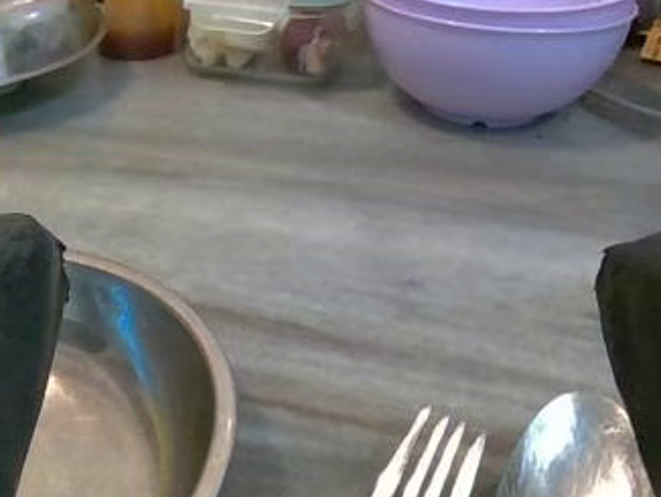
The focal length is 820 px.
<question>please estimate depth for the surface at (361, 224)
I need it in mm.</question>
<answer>Around 341 millimeters</answer>
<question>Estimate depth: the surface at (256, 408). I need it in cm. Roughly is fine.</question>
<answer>Around 24 centimeters</answer>
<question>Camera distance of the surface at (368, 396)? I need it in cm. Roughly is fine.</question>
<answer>Around 25 centimeters</answer>
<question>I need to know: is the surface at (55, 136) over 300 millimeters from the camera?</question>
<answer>Yep</answer>
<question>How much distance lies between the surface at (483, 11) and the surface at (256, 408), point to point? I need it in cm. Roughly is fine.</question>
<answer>Around 22 centimeters</answer>
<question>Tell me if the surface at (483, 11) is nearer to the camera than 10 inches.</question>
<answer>Nope</answer>
